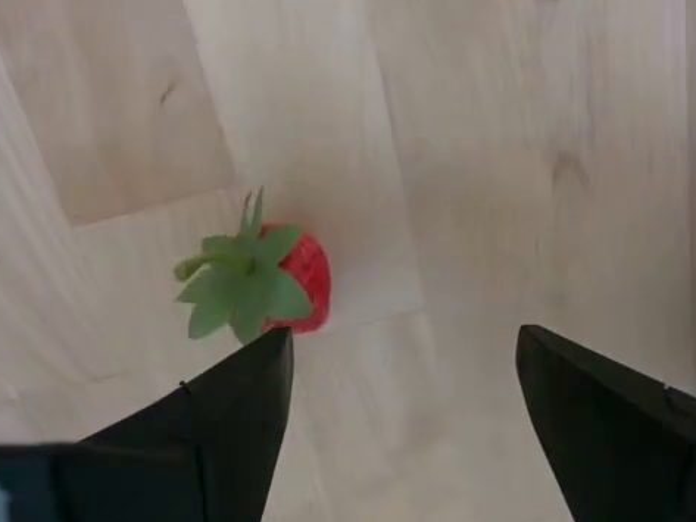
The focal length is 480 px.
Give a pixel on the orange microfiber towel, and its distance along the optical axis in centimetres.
No orange microfiber towel in view

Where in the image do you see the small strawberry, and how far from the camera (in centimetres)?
<271, 284>, 11.3 centimeters

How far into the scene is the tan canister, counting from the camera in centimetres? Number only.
No tan canister visible

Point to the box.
Not in the image

